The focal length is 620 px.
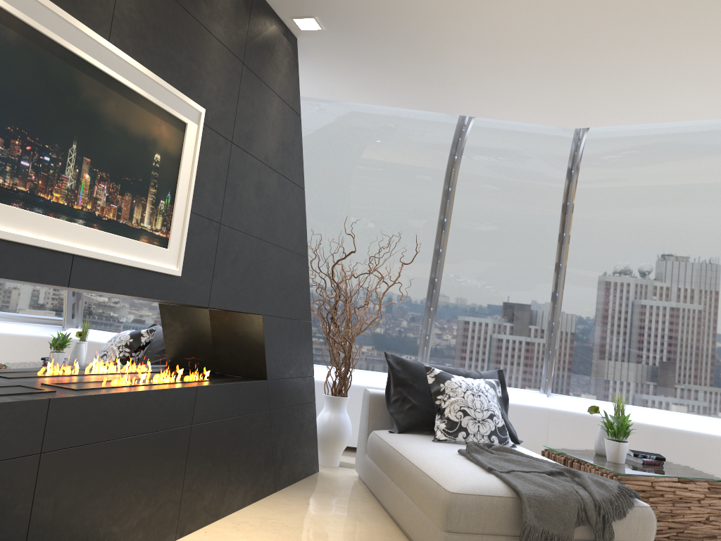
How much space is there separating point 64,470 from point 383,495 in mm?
2242

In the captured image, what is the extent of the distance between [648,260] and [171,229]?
4603 millimetres

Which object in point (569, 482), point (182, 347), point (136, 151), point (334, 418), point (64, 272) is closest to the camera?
point (64, 272)

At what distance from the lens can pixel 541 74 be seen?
13.2 ft

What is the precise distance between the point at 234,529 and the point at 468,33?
3056 millimetres

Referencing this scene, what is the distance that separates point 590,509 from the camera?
308 centimetres

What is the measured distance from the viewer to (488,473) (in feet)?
11.0

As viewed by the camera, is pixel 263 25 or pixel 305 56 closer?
pixel 263 25

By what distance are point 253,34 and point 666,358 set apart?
15.4 ft

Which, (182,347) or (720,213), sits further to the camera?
(720,213)

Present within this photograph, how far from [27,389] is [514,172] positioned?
4.77 m

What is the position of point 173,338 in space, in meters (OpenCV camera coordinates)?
(-1.07, 0.39, 3.56)

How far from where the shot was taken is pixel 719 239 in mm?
5462

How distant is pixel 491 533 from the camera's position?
3.03 m

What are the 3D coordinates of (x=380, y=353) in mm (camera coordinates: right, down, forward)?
(206, 856, 6405)

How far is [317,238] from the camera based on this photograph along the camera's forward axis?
6172mm

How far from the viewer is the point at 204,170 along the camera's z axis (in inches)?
120

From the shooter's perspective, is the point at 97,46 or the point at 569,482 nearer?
the point at 97,46

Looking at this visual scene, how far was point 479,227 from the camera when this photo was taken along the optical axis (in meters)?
6.14

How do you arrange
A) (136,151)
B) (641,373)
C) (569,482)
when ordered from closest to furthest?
(136,151)
(569,482)
(641,373)

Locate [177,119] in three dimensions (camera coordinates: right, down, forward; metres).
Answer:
(-0.82, -0.68, 2.81)

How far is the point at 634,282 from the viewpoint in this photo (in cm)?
587

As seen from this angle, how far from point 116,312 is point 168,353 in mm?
528
